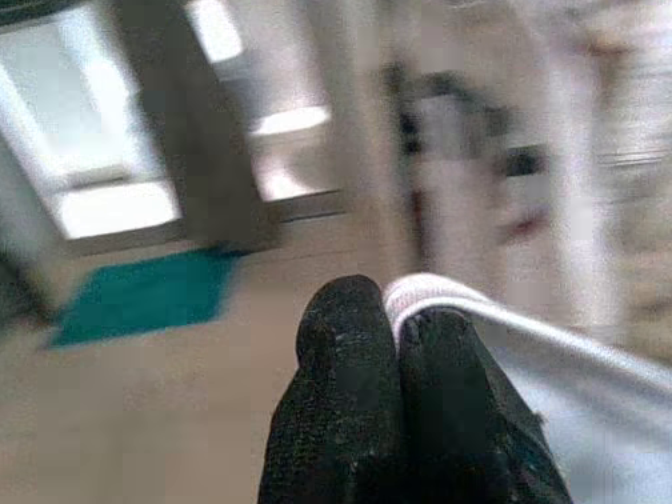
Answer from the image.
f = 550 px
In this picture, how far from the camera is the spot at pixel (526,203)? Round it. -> 47 cm
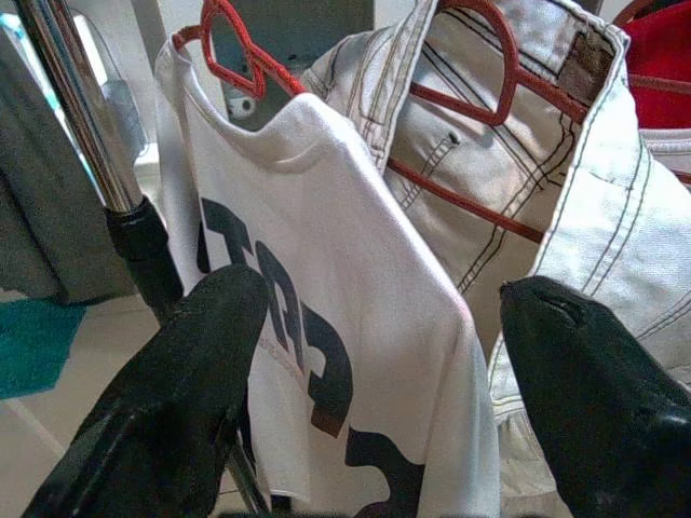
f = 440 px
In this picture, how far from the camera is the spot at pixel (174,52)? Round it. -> 29 cm
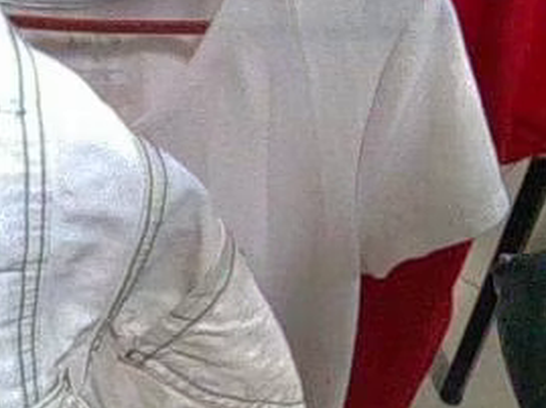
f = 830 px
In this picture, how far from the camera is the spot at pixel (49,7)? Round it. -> 39 cm
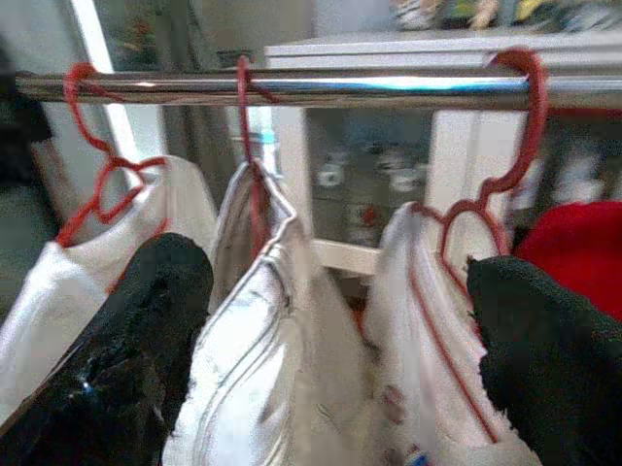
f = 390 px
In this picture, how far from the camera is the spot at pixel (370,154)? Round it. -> 87 cm
